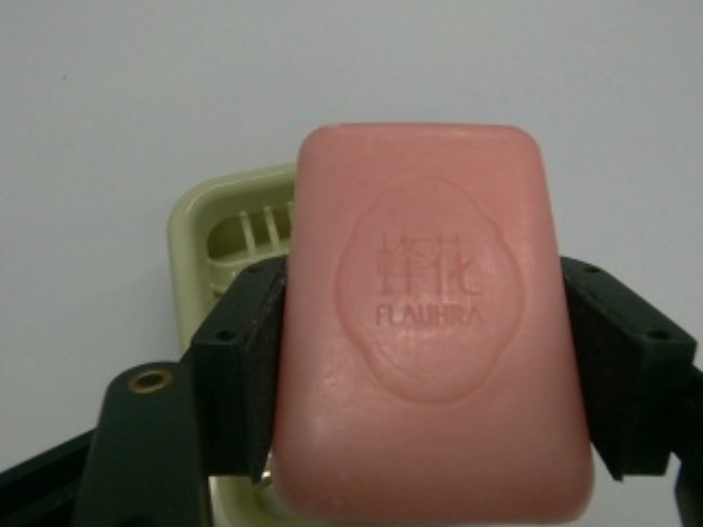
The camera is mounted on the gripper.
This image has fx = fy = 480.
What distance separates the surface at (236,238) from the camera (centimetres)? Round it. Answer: 18 cm.
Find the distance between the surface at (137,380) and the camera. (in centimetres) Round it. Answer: 6 cm.
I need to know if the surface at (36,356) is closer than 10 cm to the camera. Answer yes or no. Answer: No.
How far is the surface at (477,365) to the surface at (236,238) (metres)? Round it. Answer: 0.13 m.
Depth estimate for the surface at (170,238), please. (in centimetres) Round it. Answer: 16 cm.
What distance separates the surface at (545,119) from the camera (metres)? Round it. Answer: 0.23 m.
